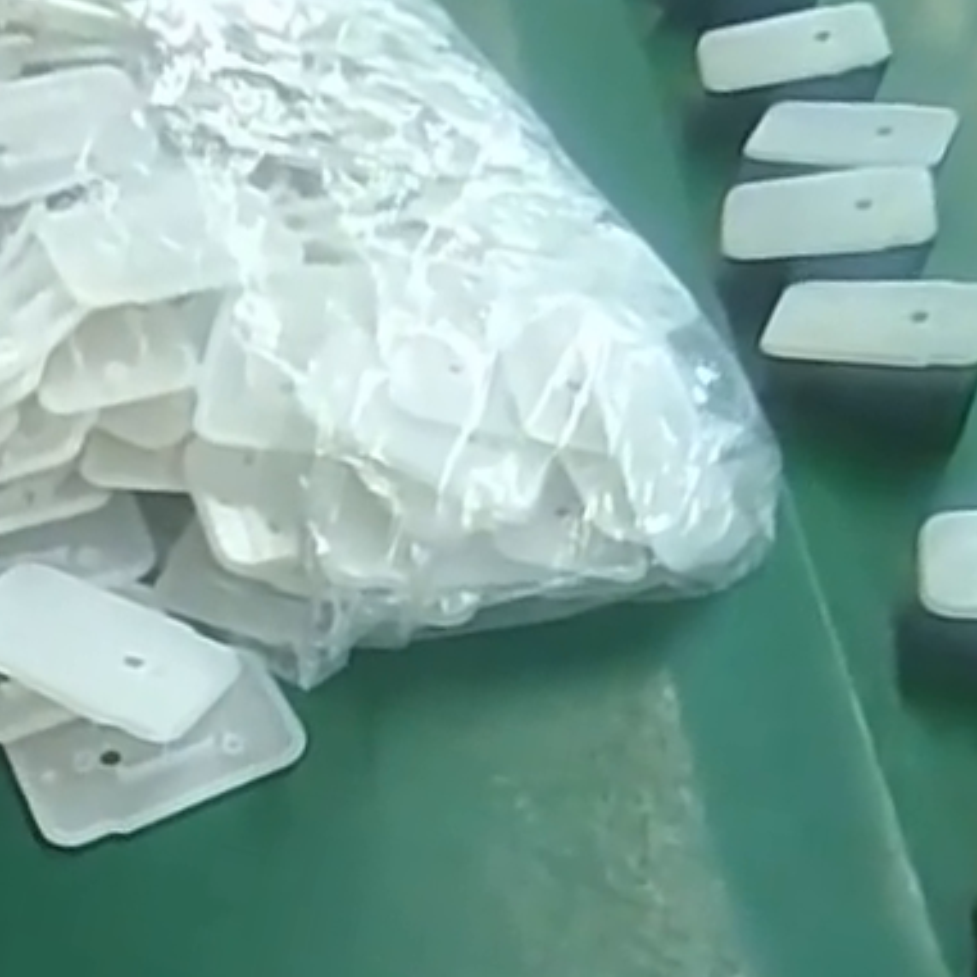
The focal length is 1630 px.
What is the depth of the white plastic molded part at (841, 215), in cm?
54.4
